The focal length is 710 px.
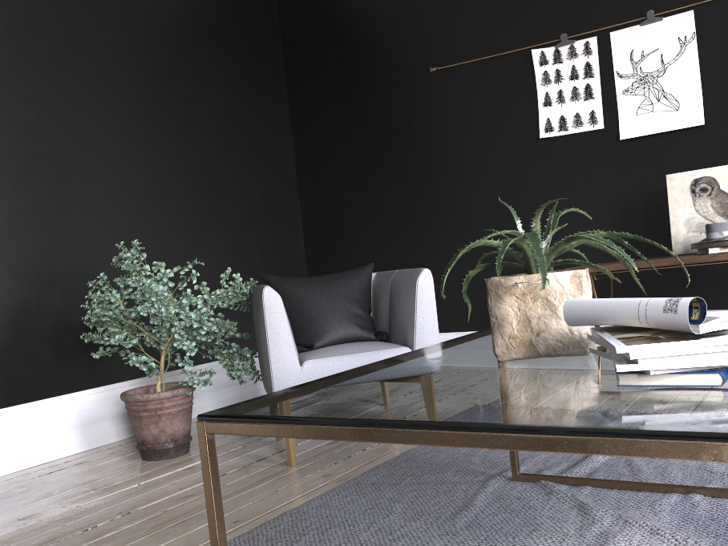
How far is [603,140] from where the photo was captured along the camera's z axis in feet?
14.3

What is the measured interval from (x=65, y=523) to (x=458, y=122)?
137 inches

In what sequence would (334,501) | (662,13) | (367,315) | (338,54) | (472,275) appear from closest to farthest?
1. (472,275)
2. (334,501)
3. (367,315)
4. (662,13)
5. (338,54)

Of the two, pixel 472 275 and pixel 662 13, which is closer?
pixel 472 275

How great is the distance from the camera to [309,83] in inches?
220

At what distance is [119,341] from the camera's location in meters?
3.47

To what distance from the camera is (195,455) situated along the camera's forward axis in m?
3.50

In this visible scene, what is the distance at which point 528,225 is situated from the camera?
465cm

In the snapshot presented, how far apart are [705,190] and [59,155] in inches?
139

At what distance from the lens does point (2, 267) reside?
11.9 ft

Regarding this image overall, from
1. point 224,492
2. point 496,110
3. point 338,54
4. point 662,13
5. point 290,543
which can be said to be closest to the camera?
point 290,543

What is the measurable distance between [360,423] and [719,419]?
1.70 ft

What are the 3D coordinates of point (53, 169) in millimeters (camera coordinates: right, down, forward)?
(-1732, -576, 3933)

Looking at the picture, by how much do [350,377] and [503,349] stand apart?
14.0 inches

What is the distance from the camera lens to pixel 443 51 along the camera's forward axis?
491 centimetres

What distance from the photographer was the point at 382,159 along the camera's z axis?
525cm

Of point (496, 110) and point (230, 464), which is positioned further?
point (496, 110)

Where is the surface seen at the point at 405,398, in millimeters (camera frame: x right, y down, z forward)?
(75, 231, 1300)

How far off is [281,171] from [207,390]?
6.05 feet

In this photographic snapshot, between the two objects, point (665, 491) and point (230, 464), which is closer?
point (665, 491)

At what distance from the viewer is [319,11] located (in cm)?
548

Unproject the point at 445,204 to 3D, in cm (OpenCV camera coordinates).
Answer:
(57, -48, 498)

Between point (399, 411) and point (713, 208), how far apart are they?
318 centimetres
